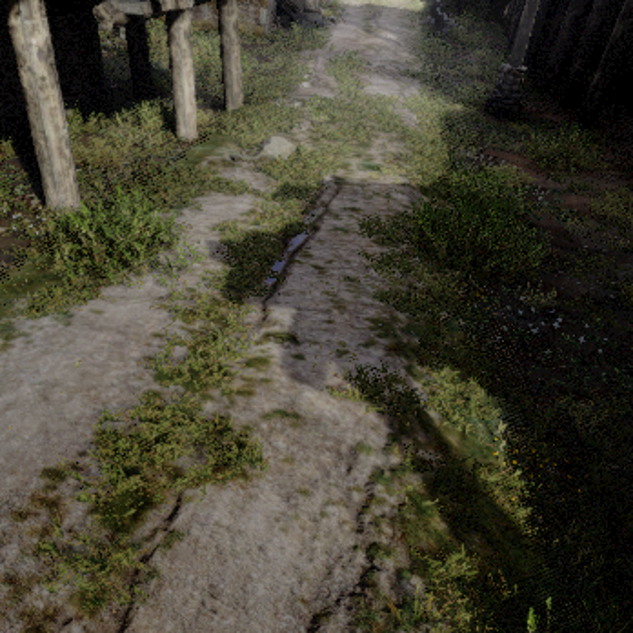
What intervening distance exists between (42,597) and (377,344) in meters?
3.40

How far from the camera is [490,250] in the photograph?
750 centimetres

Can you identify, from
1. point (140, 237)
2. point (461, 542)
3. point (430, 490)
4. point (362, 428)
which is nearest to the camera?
point (461, 542)

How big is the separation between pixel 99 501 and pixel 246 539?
37.6 inches

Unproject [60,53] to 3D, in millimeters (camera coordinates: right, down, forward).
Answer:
(-4608, -4734, 10803)

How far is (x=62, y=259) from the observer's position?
6262 millimetres

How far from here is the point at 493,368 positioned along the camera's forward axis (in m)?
5.45

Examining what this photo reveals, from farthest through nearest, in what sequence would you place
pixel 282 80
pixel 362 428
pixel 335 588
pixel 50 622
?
pixel 282 80, pixel 362 428, pixel 335 588, pixel 50 622

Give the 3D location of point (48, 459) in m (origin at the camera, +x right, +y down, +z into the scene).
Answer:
(-1.75, 0.94, 3.80)

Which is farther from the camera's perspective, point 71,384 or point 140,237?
point 140,237

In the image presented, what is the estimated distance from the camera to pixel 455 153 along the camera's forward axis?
40.0 ft

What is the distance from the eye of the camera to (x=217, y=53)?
62.1 feet

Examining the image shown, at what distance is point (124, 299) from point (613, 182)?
33.7 ft

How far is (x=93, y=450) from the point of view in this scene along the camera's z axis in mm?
3798

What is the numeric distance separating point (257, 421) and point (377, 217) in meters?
4.46

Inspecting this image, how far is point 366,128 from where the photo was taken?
13.0 meters

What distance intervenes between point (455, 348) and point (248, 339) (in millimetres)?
2040

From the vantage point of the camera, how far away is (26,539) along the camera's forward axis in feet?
10.7

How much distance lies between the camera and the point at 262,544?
3.41 meters

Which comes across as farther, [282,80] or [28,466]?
[282,80]

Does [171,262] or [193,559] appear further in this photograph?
[171,262]

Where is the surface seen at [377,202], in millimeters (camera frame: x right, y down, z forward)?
(951, -1737, 9029)

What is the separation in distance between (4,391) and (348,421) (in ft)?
8.37
